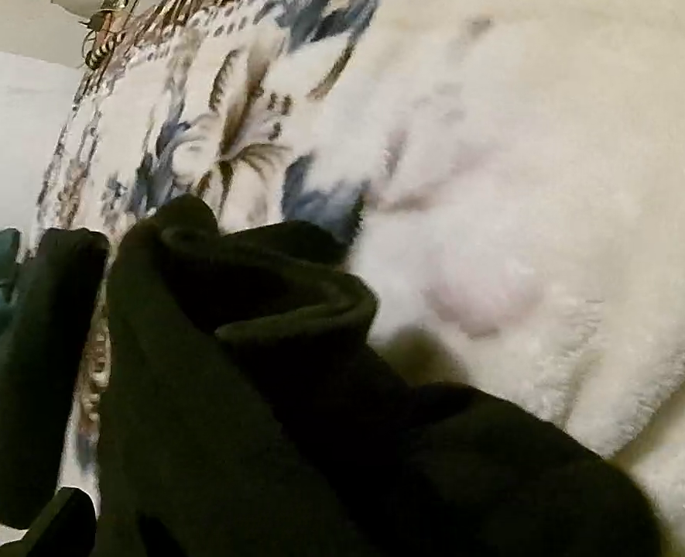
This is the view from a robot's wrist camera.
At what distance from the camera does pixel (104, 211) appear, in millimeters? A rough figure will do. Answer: Its depth is about 453 mm.
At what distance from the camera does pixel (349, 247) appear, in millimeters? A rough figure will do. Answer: Its depth is about 166 mm.
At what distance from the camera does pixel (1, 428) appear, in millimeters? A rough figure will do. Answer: Its depth is about 369 mm.
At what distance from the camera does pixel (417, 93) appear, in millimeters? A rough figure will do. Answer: Its depth is about 158 mm.
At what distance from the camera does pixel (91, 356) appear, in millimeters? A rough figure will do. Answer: Its depth is about 376 mm.
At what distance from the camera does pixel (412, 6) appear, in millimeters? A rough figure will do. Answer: Its depth is about 170 mm.
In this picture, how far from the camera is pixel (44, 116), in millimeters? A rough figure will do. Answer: Pixel (44, 116) sits about 1447 mm away.
